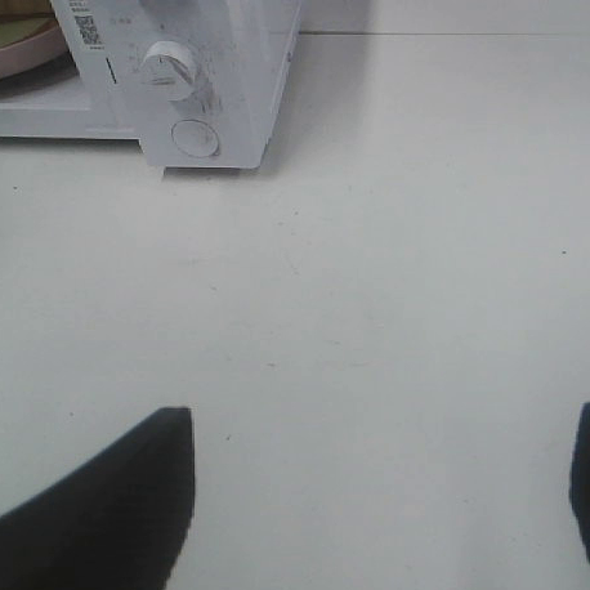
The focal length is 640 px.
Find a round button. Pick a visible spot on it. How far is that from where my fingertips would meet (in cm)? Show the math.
Where the fingertips would meet: at (384, 451), depth: about 12.0 cm
Round button: at (193, 135), depth: about 50.0 cm
Ahead = object depth - fingertip depth = 50.0 - 12.0 = 38.0 cm
Right of the fingertips: about -14.7 cm
Down from the fingertips: about -14.6 cm
Distance = sqrt(ahead^2 + right^2 + down^2) = sqrt(38.0^2 + (-14.7)^2 + (-14.6)^2) = 43.3 cm
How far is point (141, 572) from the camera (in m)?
0.095
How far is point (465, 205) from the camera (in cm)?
51.9
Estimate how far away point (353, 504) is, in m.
0.360
